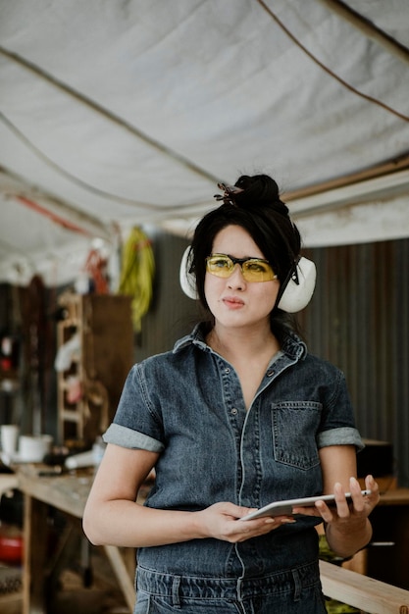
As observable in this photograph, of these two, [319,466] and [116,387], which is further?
[116,387]

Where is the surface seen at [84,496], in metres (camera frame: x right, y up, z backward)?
(-0.55, -0.88, -3.75)

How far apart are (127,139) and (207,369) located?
2483mm

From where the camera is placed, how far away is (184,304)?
5566 mm

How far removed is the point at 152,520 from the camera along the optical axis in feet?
5.47

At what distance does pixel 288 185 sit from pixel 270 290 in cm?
206

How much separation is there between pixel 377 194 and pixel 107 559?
3907mm

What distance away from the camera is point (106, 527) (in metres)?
1.71

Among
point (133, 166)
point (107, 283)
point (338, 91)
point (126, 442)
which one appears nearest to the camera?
point (126, 442)

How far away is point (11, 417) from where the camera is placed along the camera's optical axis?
372 inches

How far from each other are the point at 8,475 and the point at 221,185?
149 inches

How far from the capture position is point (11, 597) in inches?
201

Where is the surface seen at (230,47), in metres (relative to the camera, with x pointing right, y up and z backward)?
(0.09, 0.92, -2.87)

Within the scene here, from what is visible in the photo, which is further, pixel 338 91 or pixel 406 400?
pixel 406 400

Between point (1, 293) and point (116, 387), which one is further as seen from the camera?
point (1, 293)

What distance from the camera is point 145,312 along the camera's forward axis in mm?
6191

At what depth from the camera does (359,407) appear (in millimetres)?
3883

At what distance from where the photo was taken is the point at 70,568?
6.11 m

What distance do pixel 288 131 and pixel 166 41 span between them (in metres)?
0.64

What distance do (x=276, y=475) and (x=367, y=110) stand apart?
169 cm

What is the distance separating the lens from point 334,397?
6.14 ft

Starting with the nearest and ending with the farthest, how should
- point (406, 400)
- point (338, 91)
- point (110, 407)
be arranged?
point (338, 91), point (406, 400), point (110, 407)

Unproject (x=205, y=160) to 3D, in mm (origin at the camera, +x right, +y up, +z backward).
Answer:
(5, 718, -3973)
